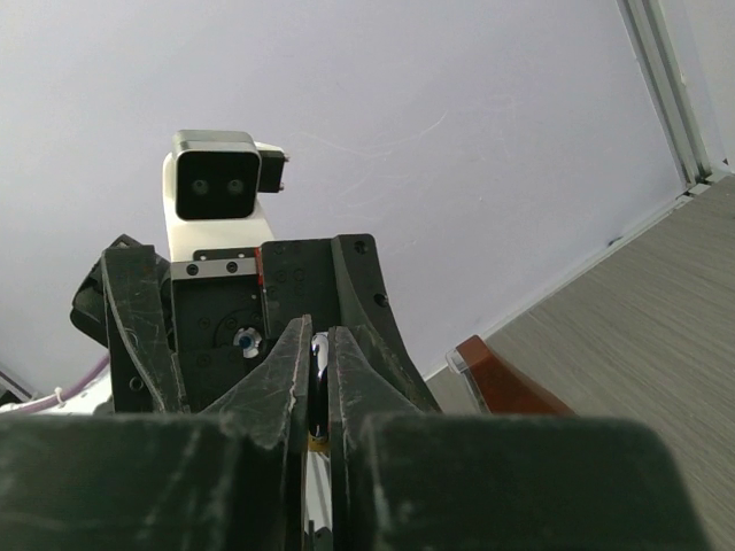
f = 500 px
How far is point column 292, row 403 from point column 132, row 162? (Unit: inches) Looks like 24.7 in.
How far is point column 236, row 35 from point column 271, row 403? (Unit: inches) Looks like 24.1 in.
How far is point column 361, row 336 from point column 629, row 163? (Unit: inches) Looks like 28.4 in.
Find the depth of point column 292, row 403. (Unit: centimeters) Estimated at 8.4 cm.
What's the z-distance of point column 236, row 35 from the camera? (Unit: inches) Roughly 23.3 in.
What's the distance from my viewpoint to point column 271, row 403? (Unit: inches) Point column 271, row 403 sits about 3.3 in away.
